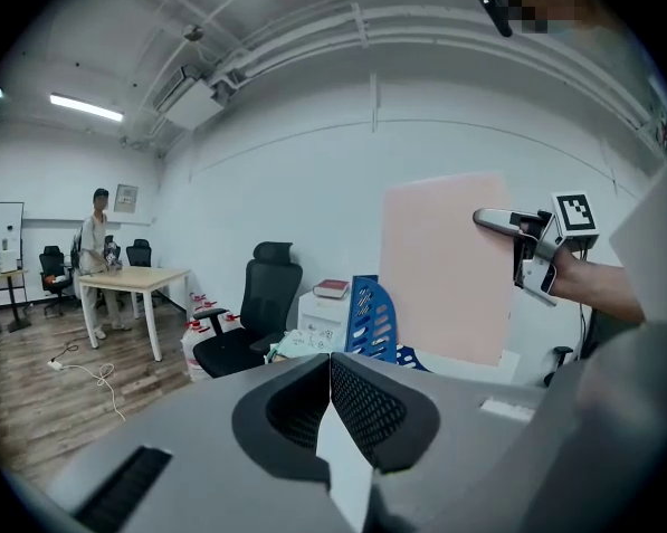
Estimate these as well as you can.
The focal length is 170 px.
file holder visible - yes
